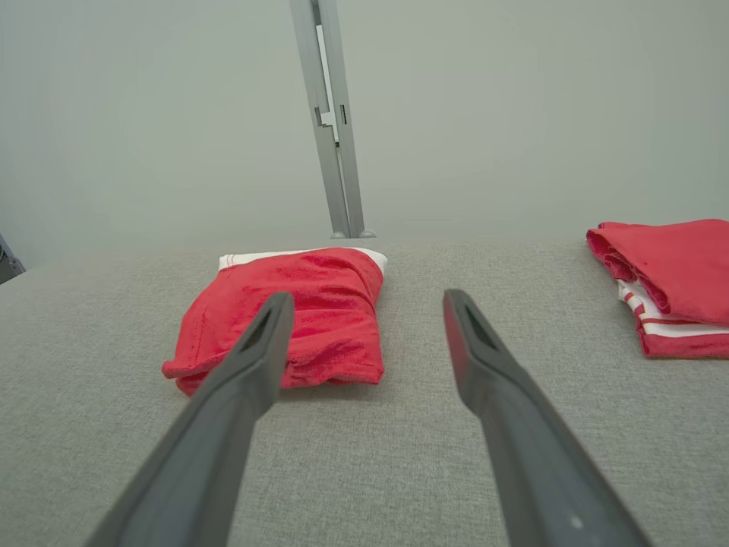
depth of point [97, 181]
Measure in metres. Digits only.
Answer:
0.890
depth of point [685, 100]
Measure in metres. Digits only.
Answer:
0.617
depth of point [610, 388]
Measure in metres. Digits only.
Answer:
0.239
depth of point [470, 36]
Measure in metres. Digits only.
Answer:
0.624
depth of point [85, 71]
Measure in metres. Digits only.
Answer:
0.755
